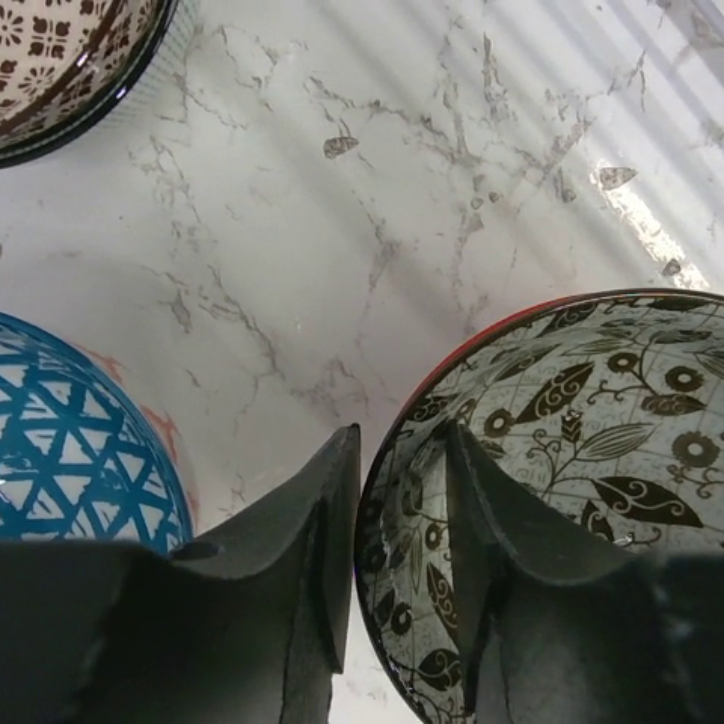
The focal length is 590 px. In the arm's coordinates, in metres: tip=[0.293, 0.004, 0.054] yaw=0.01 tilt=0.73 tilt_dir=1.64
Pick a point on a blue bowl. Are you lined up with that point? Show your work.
Blue bowl: pixel (35, 448)
Going straight down, the gripper lands at: (401, 437)
Offset right in the image ≈ -0.119 m
Offset up in the image ≈ -0.013 m
Image right, in the arm's axes = (cos(yaw), sin(yaw)) = (cos(0.01), sin(0.01)) = (1.000, 0.010)
Image up, in the arm's axes = (-sin(yaw), cos(yaw)) = (-0.010, 1.000)
Move = offset right × image right + offset up × image up = -0.119 × (1.000, 0.010) + (-0.013) × (-0.010, 1.000) = (-0.119, -0.014) m
Goal = tip + move = (0.293, 0.004) + (-0.119, -0.014) = (0.174, -0.010) m
Distance to move = √((-0.119)² + (-0.014)²) = 0.120 m
Lined up (within 0.02 m)? 0.120 ≥ 0.02, so no
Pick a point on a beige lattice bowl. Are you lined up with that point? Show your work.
Beige lattice bowl: pixel (2, 64)
Going straight down, the gripper lands at: (401, 437)
Offset right in the image ≈ -0.101 m
Offset up in the image ≈ 0.095 m
Image right, in the arm's axes = (cos(yaw), sin(yaw)) = (cos(0.01), sin(0.01)) = (1.000, 0.010)
Image up, in the arm's axes = (-sin(yaw), cos(yaw)) = (-0.010, 1.000)
Move = offset right × image right + offset up × image up = -0.101 × (1.000, 0.010) + 0.095 × (-0.010, 1.000) = (-0.102, 0.094) m
Goal = tip + move = (0.293, 0.004) + (-0.102, 0.094) = (0.191, 0.098) m
Distance to move = √((-0.102)² + 0.094²) = 0.139 m
Lined up (within 0.02 m)? 0.139 ≥ 0.02, so no
